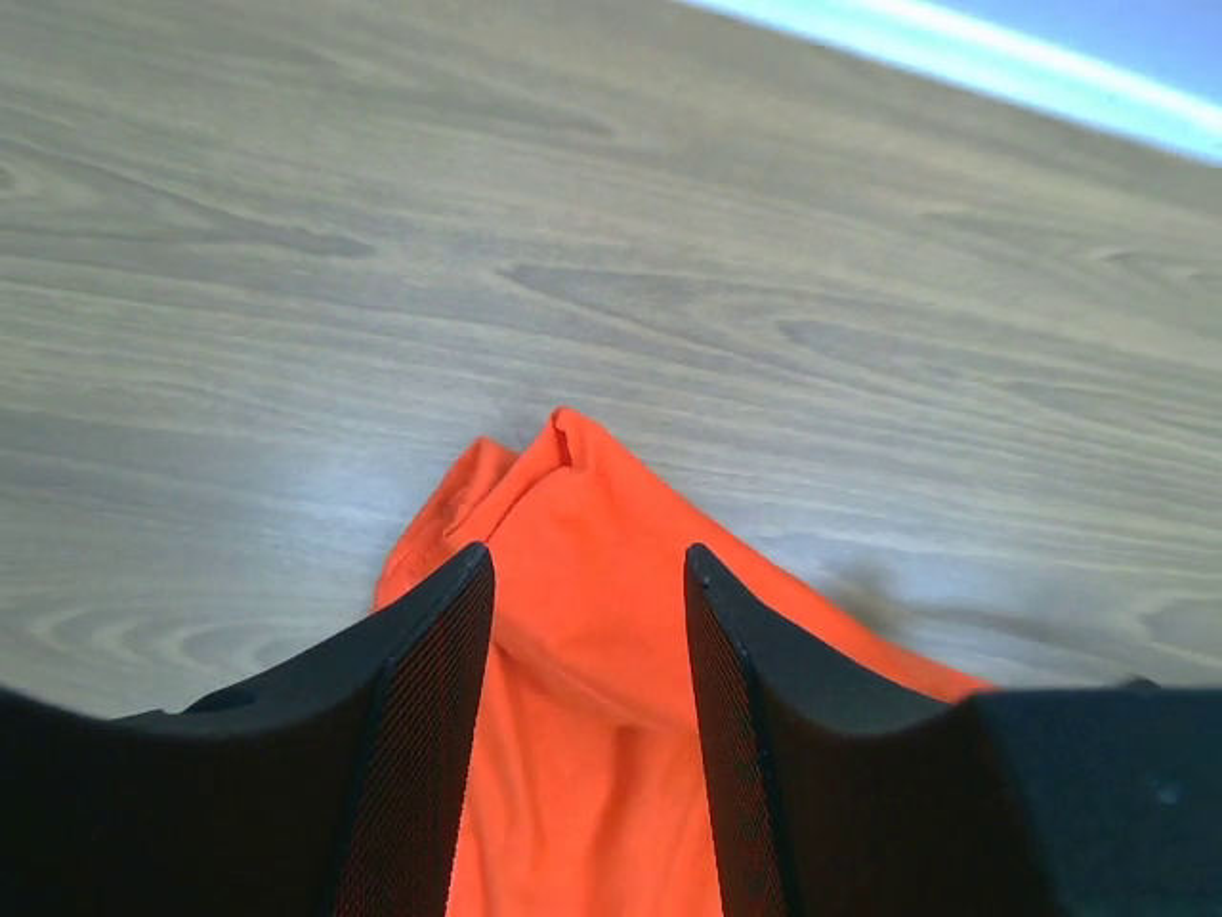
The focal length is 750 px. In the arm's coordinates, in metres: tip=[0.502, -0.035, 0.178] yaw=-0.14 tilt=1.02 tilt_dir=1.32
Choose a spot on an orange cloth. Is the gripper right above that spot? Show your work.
Orange cloth: pixel (587, 812)
Where the gripper would land: (537, 565)
Error right in the image ≈ 0.024 m
Error up in the image ≈ -0.096 m
Image right, in the arm's axes = (cos(yaw), sin(yaw)) = (cos(-0.14), sin(-0.14)) = (0.990, -0.140)
Image up, in the arm's axes = (-sin(yaw), cos(yaw)) = (0.140, 0.990)
Move = error right × image right + error up × image up = 0.024 × (0.990, -0.140) + (-0.096) × (0.140, 0.990) = (0.010, -0.098) m
Target = tip + move = (0.502, -0.035) + (0.010, -0.098) = (0.512, -0.133) m
Distance to move = √(0.010² + (-0.098)²) = 0.099 m
Lined up (within 0.02 m)? 0.099 ≥ 0.02, so no
